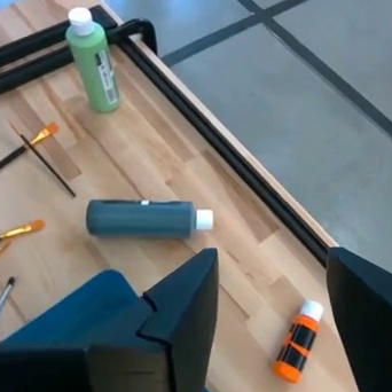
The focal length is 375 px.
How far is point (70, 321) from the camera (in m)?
0.451
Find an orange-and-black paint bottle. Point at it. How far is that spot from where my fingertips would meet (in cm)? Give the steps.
Where the fingertips would meet: at (282, 265), depth ≈ 10.9 cm
Orange-and-black paint bottle: at (299, 342), depth ≈ 45.4 cm
Forward = object depth - fingertip depth = 45.4 - 10.9 = 34.5 cm
Right of the fingertips ≈ 5.5 cm
Down from the fingertips ≈ 15.2 cm
Distance = √(forward² + right² + down²) = √(34.5² + 5.5² + 15.2²) = 38.1 cm
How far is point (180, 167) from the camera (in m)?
0.580
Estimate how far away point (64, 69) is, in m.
0.640
